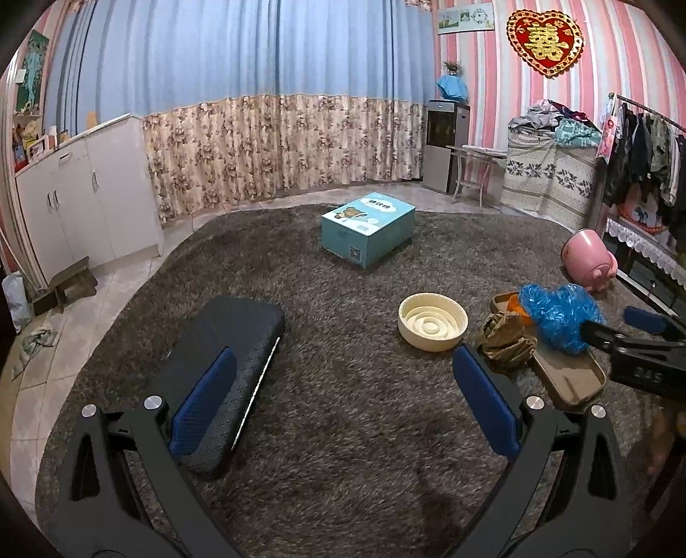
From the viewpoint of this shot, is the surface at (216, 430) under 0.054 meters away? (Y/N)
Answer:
N
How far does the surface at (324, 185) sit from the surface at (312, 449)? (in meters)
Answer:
~2.58 meters
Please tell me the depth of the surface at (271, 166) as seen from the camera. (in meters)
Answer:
Looks like 2.11 meters.
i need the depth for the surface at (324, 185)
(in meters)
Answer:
That's 2.52 meters.
